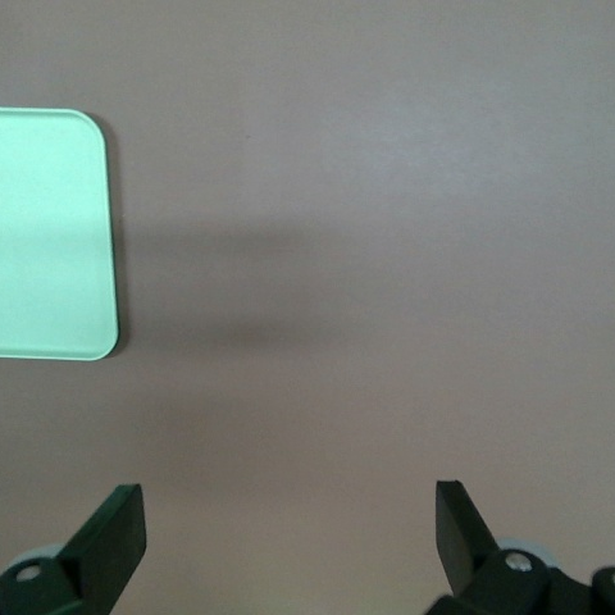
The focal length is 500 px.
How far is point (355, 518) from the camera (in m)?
0.605
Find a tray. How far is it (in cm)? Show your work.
Pixel: (14, 178)
Endpoints: (14, 109), (14, 356)
Apparent size = 356 - 109 = 247 px
True size ≈ 26.9 cm
Distance from the camera = focal length * true size / apparent size = 500 * 26.9 / 247 = 54.5 cm
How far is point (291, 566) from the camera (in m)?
0.626
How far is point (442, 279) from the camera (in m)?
0.530
